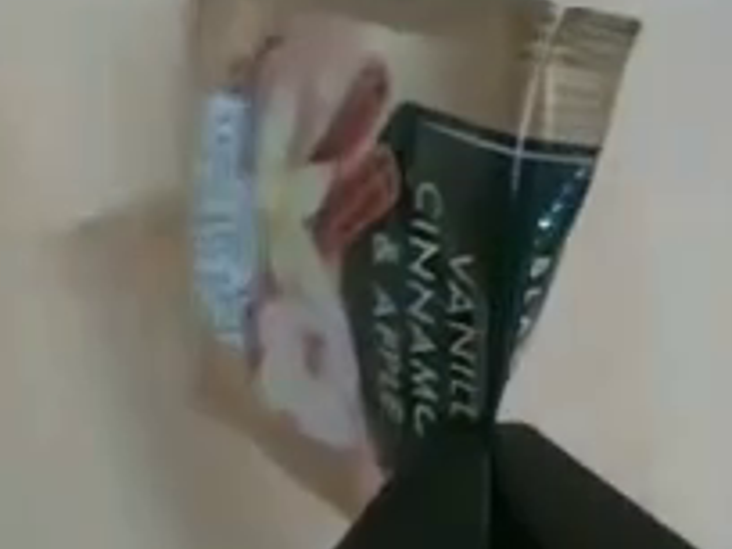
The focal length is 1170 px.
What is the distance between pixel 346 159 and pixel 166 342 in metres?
0.056

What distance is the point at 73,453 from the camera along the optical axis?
6.58 inches

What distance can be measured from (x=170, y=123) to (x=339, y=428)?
55mm

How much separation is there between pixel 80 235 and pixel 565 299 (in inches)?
2.84

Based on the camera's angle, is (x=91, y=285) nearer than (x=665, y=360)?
Yes

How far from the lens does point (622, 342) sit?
18.1 cm

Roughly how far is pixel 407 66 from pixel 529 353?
0.243ft

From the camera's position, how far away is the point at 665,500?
189mm

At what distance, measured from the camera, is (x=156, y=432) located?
16.9 cm

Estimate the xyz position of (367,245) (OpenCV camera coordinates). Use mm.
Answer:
(0, -3, 120)

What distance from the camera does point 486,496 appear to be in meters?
0.088

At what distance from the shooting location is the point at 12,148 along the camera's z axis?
156 millimetres

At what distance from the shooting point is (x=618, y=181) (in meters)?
0.175

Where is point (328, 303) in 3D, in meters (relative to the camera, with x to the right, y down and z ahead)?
(-0.004, 0.003, 0.125)

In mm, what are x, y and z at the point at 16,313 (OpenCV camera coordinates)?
(-48, 5, 161)

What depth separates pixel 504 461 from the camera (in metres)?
0.096

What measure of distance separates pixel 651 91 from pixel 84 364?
0.091 m

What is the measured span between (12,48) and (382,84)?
0.198 feet

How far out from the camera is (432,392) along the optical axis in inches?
4.52
